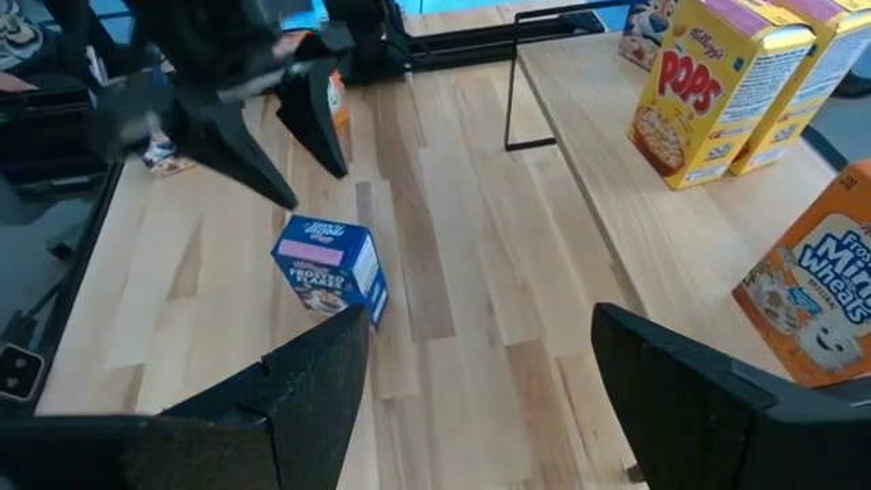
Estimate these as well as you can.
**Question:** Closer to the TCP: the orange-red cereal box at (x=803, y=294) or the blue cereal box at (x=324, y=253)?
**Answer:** the orange-red cereal box

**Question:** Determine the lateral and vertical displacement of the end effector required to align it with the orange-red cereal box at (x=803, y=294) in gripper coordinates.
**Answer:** 183 mm to the right / 52 mm down

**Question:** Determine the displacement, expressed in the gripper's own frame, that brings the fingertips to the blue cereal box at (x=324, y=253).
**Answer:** 106 mm to the left / 75 mm down / 232 mm forward

